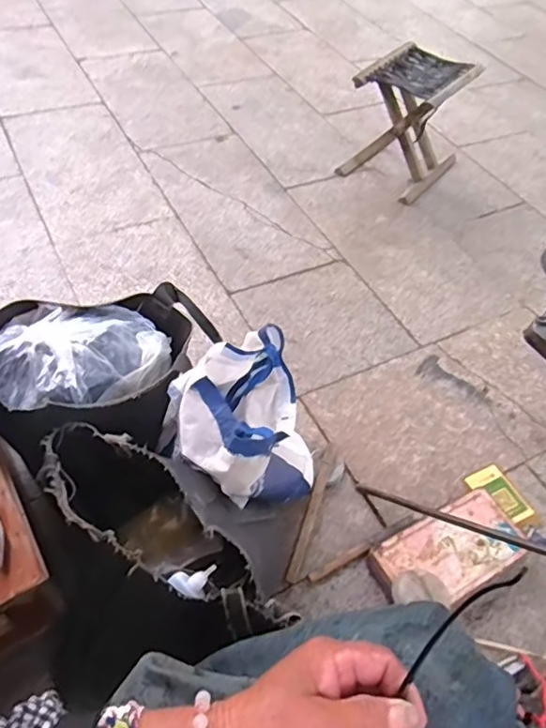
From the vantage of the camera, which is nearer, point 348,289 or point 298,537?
point 298,537

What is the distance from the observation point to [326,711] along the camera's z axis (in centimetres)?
29.8

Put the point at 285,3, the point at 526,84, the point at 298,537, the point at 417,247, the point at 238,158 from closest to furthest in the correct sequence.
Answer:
1. the point at 298,537
2. the point at 417,247
3. the point at 238,158
4. the point at 526,84
5. the point at 285,3

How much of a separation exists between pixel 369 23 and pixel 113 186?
1.16m

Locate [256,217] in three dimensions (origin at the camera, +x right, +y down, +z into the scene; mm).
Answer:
(-38, -339, 1271)

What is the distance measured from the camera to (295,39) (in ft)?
5.84

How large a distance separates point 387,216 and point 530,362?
1.578 feet

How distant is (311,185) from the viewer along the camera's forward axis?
4.436 feet

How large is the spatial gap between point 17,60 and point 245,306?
44.03 inches

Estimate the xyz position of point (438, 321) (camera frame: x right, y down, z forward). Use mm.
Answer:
(339, -87, 1127)

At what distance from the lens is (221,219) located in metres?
1.25

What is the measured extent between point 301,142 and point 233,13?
0.73 metres

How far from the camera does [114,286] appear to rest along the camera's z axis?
1.11 m

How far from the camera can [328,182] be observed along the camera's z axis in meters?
1.37

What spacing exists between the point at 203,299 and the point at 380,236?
1.486 ft

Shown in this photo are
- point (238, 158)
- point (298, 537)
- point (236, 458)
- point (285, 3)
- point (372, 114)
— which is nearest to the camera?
point (236, 458)

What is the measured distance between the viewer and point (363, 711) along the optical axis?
30.3 cm

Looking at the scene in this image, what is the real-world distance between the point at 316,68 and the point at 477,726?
1760 millimetres

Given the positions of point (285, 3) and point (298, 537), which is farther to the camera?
point (285, 3)

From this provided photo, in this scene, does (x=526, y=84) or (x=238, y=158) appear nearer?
(x=238, y=158)

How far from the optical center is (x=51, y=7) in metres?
1.79

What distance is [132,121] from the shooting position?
1.46 metres

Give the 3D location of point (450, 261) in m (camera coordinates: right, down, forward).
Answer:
(0.399, -0.231, 1.237)
